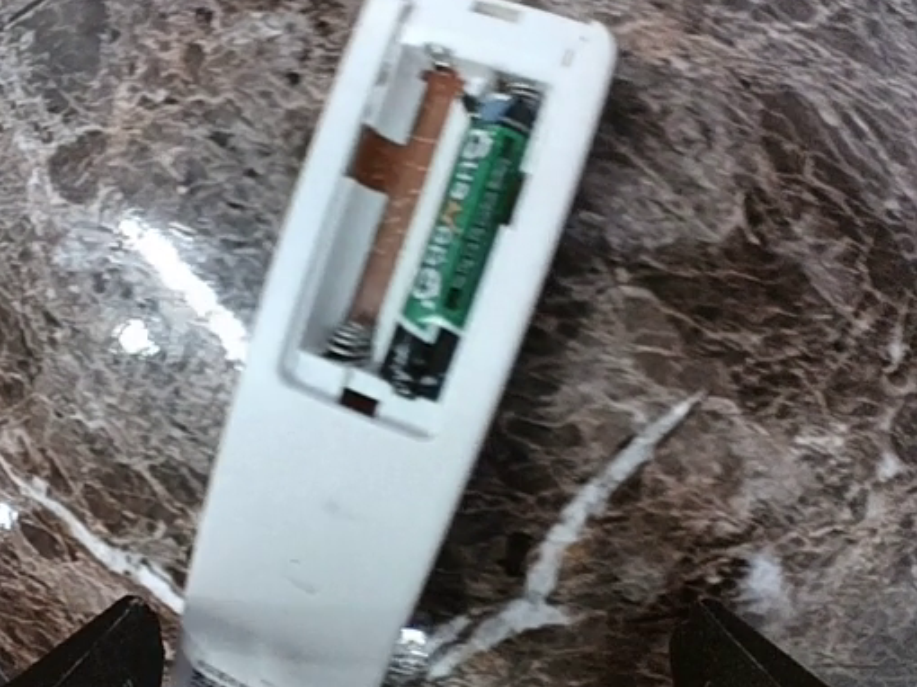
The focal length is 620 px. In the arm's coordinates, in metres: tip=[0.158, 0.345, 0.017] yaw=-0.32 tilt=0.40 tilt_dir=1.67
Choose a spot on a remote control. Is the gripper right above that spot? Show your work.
Remote control: at (319, 527)
Going straight down, the gripper lands at: (430, 612)
Error right in the image ≈ -0.012 m
Error up in the image ≈ 0.024 m
Image right, in the arm's axes = (cos(yaw), sin(yaw)) = (cos(-0.32), sin(-0.32)) = (0.949, -0.315)
Image up, in the arm's axes = (-sin(yaw), cos(yaw)) = (0.315, 0.949)
Move = error right * image right + error up * image up = -0.012 * (0.949, -0.315) + 0.024 * (0.315, 0.949) = (-0.004, 0.027) m
Goal = tip + move = (0.158, 0.345) + (-0.004, 0.027) = (0.154, 0.372) m
Length of the move = sqrt((-0.004)^2 + 0.027^2) = 0.027 m
Lined up (within 0.02 m)? 0.027 >= 0.02, so no
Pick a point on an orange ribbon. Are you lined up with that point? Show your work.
Orange ribbon: at (400, 187)
Going straight down, the gripper lands at: (430, 612)
Error right in the image ≈ -0.002 m
Error up in the image ≈ 0.072 m
Image right, in the arm's axes = (cos(yaw), sin(yaw)) = (cos(-0.32), sin(-0.32)) = (0.949, -0.315)
Image up, in the arm's axes = (-sin(yaw), cos(yaw)) = (0.315, 0.949)
Move = error right * image right + error up * image up = -0.002 * (0.949, -0.315) + 0.072 * (0.315, 0.949) = (0.021, 0.069) m
Goal = tip + move = (0.158, 0.345) + (0.021, 0.069) = (0.179, 0.414) m
Length of the move = sqrt(0.021^2 + 0.069^2) = 0.072 m
Lined up (within 0.02 m)? 0.072 >= 0.02, so no
